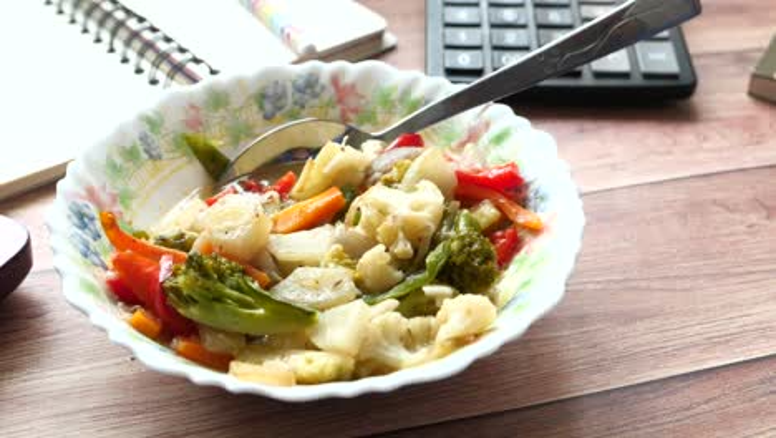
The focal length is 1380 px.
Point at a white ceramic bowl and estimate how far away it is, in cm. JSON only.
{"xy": [272, 102], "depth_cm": 52.2}
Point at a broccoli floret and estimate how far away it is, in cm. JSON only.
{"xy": [231, 299], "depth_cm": 41.7}
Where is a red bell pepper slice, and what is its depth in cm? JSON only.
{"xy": [501, 204], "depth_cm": 47.5}
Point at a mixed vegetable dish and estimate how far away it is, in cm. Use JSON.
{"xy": [325, 264], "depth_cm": 44.8}
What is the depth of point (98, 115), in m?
0.57
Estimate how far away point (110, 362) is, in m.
0.45
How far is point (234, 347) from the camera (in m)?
0.42
